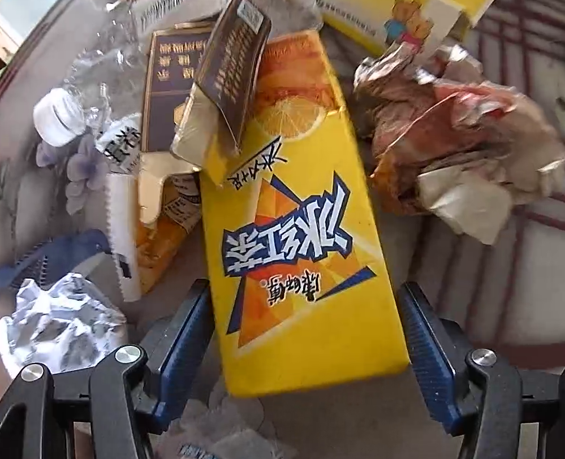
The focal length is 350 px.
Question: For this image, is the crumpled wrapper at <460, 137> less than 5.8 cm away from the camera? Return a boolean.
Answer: false

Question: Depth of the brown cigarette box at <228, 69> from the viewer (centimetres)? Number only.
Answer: 11.3

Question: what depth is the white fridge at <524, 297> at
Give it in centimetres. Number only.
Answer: not found

